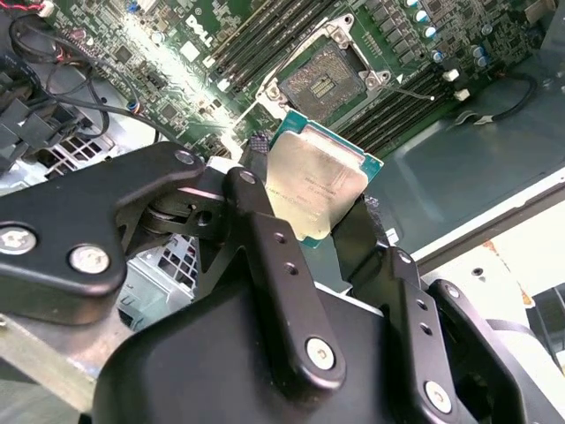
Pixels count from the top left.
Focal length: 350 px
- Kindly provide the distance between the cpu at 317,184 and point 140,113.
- I'd say 245mm.
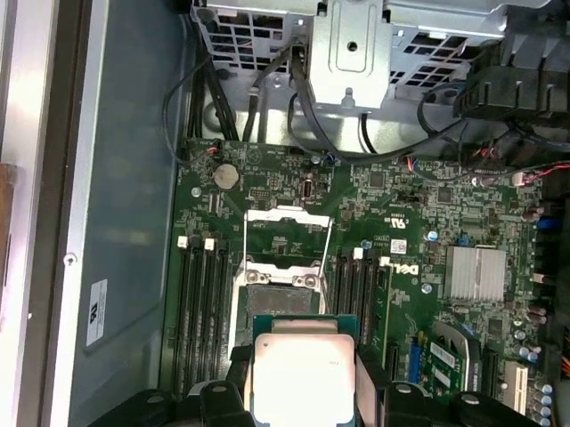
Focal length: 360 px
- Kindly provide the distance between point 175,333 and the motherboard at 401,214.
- I'd say 206mm.
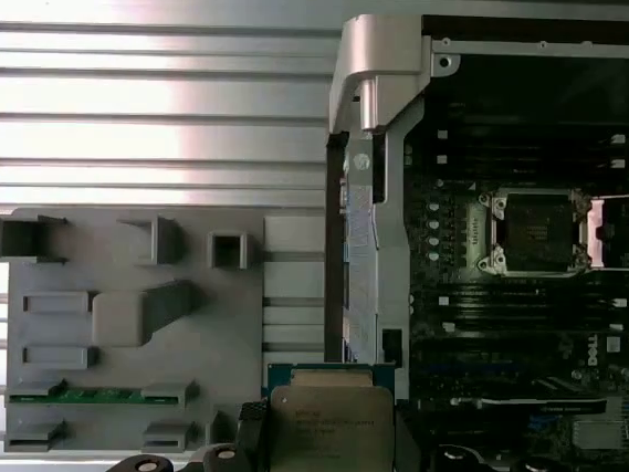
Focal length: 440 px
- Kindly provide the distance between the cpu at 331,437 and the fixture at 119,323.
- I'd say 142mm.
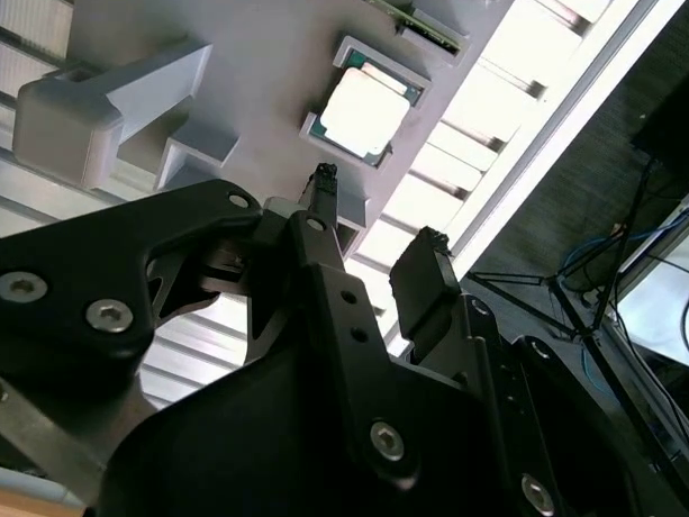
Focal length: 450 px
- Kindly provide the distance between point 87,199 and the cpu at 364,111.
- I'd say 211mm.
